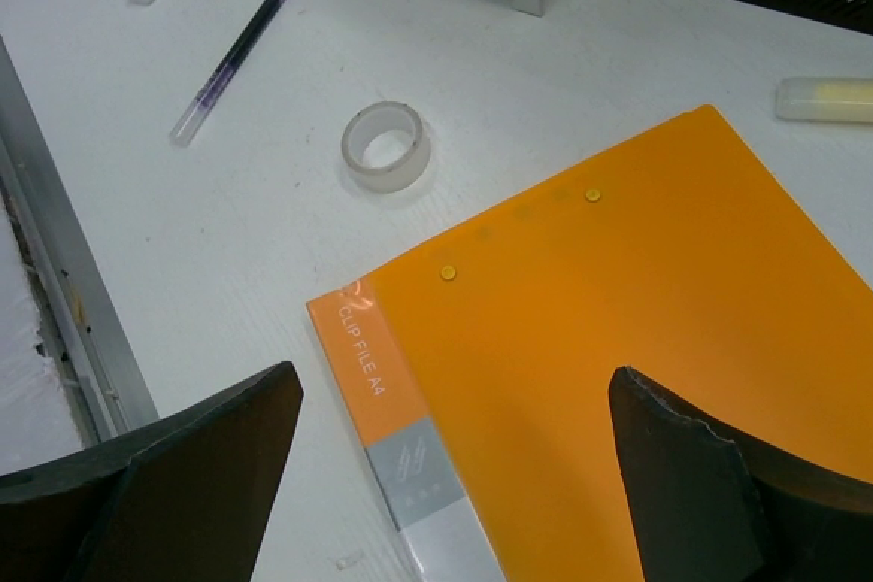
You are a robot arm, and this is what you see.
Operator: If grasping right here misses the tape roll at (385, 117), was the gripper too far to the right or left in the camera view?
Robot: Right.
Operator: Suppose something hits the orange folder at (661, 258) on the side next to the purple pen at (206, 97). Does the orange folder at (661, 258) move right or left in the image?
Robot: Right.
Operator: From the camera's spot, on which side of the orange folder at (661, 258) should I tell someone to look for the purple pen at (206, 97), right or left?
Robot: Left.
Operator: From the wrist camera's view, on which side of the gripper, left or right, could another object sit while sharing the tape roll at (385, 117)'s side?
Robot: Left.
Operator: If the photo is cropped starting at the upper edge, would the tape roll at (385, 117) be removed before the orange folder at (661, 258)?
Robot: Yes.
